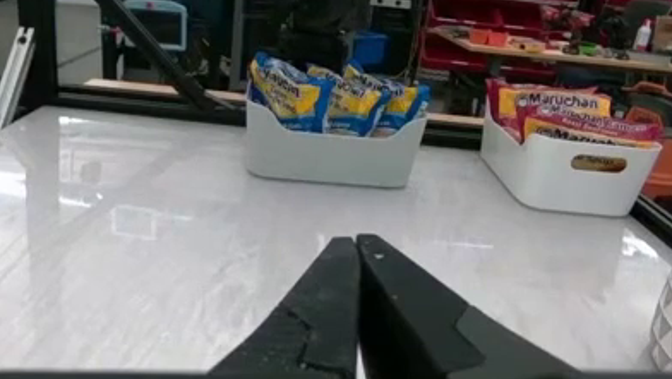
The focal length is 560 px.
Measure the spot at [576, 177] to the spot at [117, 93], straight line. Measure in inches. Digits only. 23
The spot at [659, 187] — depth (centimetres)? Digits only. 283
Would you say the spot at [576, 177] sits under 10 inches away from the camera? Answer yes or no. no
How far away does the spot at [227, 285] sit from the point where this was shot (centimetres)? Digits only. 40
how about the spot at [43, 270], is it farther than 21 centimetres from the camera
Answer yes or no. yes
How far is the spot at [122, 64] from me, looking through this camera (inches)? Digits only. 109
